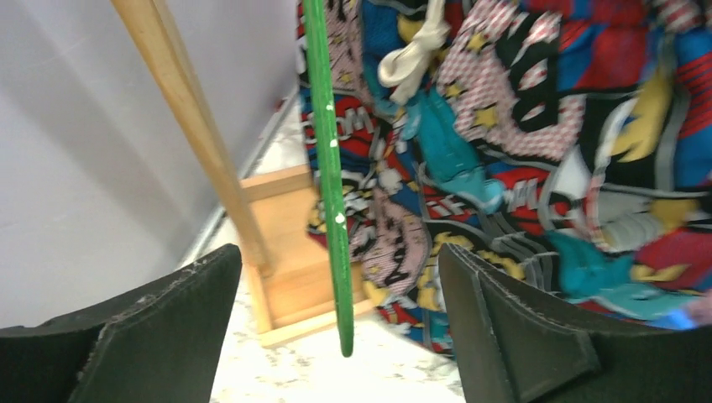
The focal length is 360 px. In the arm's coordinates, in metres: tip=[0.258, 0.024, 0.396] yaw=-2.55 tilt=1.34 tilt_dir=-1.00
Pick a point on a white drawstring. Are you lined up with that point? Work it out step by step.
White drawstring: at (404, 65)
Going straight down, the gripper lands at: (327, 347)
Offset right in the picture ≈ 0.049 m
Offset up in the picture ≈ 0.175 m
Picture right, in the arm's axes = (cos(yaw), sin(yaw)) = (cos(-2.55), sin(-2.55)) = (-0.830, -0.558)
Picture up, in the arm's axes = (-sin(yaw), cos(yaw)) = (0.558, -0.830)
Move = offset right * picture right + offset up * picture up = 0.049 * (-0.830, -0.558) + 0.175 * (0.558, -0.830) = (0.057, -0.173) m
New position = tip + move = (0.258, 0.024) + (0.057, -0.173) = (0.315, -0.149) m
Distance to move = sqrt(0.057^2 + (-0.173)^2) = 0.182 m
Lined up (within 0.02 m)? 0.182 >= 0.02, so no
